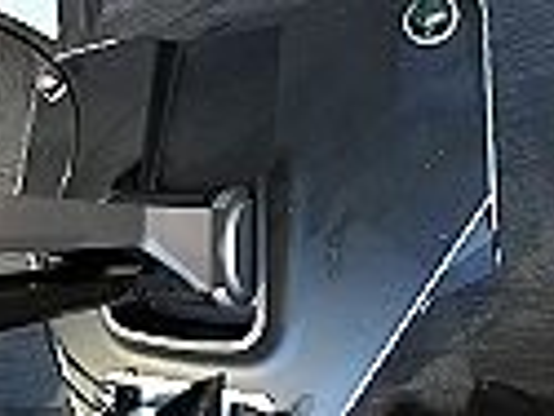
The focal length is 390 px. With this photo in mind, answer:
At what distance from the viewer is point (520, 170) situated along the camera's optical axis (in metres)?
0.620

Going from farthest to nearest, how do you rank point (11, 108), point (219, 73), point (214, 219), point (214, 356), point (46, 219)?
point (11, 108), point (219, 73), point (214, 356), point (214, 219), point (46, 219)

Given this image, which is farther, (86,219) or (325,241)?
(325,241)

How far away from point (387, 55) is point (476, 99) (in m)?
0.107

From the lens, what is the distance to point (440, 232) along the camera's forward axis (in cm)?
38.0

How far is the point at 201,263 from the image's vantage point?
343 mm

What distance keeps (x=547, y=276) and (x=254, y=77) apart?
54.3 cm

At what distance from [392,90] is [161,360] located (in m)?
0.408

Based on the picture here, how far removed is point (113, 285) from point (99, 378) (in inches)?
11.23

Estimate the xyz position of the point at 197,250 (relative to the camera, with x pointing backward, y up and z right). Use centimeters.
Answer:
(-33.9, -3.7, -6.9)

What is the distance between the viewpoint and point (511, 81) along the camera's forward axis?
0.634 metres

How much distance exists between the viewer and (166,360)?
1.501 ft

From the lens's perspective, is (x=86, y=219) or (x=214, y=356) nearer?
(x=86, y=219)

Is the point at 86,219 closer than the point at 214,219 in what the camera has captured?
Yes

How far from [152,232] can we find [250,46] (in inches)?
14.02

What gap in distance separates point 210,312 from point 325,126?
10.29 inches

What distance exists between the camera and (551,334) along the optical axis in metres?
0.588

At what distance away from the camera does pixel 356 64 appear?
0.440m

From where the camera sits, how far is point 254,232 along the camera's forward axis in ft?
1.346

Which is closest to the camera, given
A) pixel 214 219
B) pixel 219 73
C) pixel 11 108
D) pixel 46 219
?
pixel 46 219

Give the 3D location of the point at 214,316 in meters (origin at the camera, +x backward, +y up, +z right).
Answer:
(-0.468, -0.131, -0.075)

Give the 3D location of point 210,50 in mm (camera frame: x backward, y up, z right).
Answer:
(-571, 231, -97)

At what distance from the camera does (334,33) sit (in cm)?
45.7
